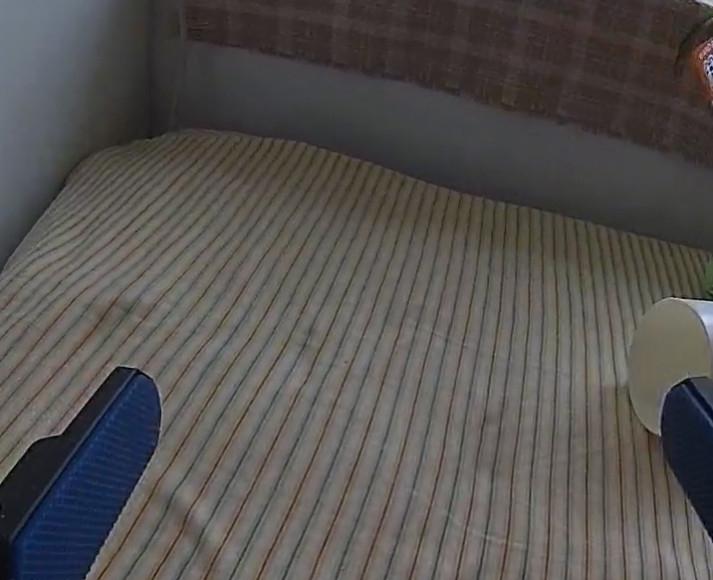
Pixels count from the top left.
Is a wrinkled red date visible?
Nope
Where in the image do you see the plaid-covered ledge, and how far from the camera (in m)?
column 453, row 4, 0.435 m
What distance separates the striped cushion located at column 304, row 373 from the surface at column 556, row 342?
About 0.151 m, straight-line.
